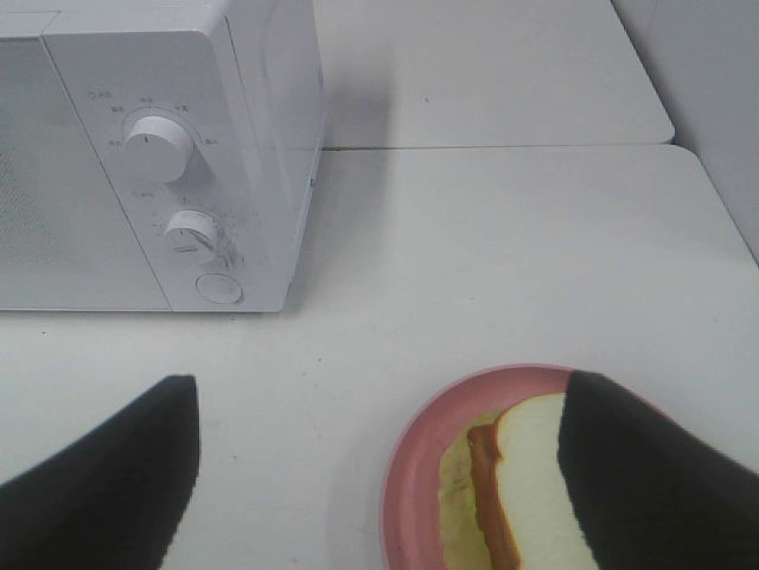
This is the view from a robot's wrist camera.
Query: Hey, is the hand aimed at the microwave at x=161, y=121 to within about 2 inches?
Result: no
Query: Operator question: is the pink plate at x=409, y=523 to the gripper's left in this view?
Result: no
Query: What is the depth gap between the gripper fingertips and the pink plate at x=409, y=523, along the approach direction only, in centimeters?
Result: 18.3 centimeters
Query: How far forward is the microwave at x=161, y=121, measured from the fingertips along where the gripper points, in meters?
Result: 0.256 meters
